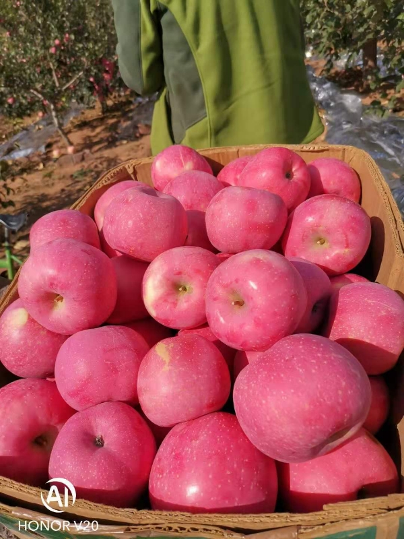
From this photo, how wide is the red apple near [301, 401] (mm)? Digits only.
86
